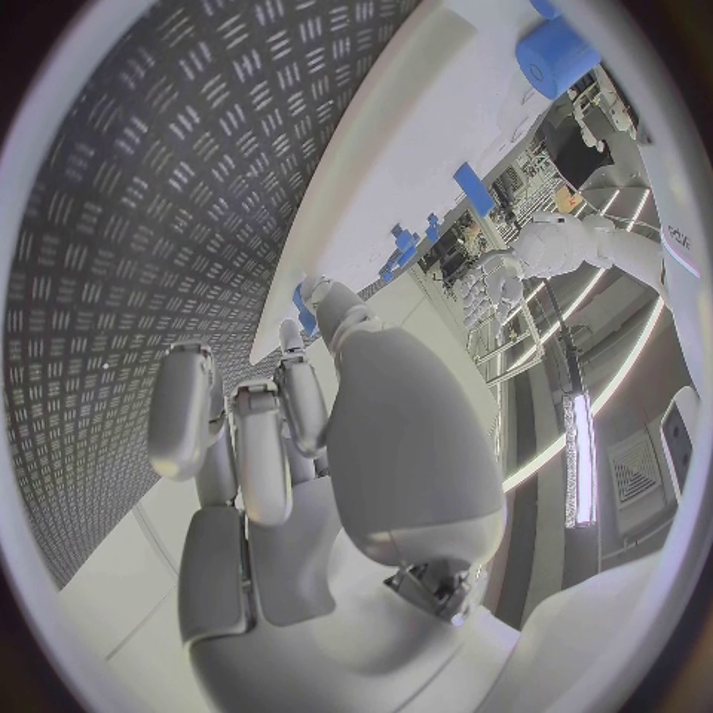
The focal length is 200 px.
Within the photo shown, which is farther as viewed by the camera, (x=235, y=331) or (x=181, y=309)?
(x=235, y=331)

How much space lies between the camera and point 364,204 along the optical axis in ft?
0.24

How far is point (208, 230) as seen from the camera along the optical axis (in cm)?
5.2

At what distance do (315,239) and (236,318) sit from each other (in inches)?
2.45

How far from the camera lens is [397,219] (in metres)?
0.12

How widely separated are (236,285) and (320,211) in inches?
1.90

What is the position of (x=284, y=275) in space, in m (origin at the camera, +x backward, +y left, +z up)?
(-0.102, 0.035, 0.035)

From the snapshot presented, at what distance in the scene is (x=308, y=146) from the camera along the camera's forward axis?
0.05 meters

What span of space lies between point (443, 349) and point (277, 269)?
1.45m

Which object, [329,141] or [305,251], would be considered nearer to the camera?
[329,141]

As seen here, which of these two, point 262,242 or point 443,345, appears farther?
point 443,345

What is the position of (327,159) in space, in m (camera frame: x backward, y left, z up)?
(-0.062, 0.008, 0.060)

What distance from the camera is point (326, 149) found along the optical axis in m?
0.06

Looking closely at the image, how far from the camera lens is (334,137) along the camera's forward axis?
0.184ft

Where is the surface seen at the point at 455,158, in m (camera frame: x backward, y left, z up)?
(-0.093, -0.067, 0.101)

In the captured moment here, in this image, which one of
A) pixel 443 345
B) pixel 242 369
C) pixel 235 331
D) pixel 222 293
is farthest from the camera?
pixel 443 345

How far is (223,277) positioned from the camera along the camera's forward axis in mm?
74

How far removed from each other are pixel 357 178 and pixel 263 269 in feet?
0.20

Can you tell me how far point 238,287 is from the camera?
0.09 meters

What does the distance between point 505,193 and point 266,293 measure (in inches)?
38.95

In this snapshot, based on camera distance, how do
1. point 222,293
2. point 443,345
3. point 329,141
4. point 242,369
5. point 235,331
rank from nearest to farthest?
point 329,141, point 222,293, point 235,331, point 242,369, point 443,345

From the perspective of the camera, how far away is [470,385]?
1.30 meters
